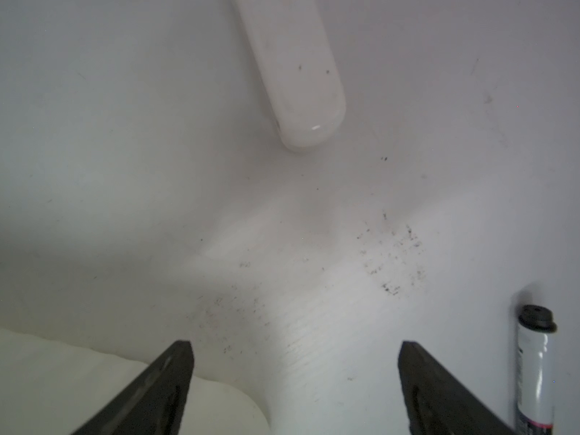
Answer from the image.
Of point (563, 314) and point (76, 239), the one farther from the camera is point (563, 314).
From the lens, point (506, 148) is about 138 mm away.
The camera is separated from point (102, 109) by 126 mm.
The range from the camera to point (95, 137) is 127 mm.
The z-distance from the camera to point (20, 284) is 136 mm.
